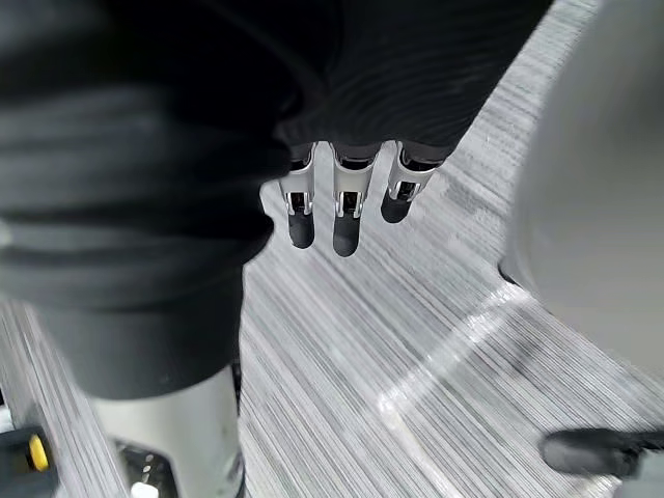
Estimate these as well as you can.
From where the picture was taken, point (56, 404) is about 121 cm away.
The depth of point (555, 476) minus the depth of point (105, 309) comes out to 39 cm.
Point (329, 375) sits 63 cm from the camera.
Comparing how far point (49, 418) and point (469, 260) are from the camera, the farther is point (49, 418).
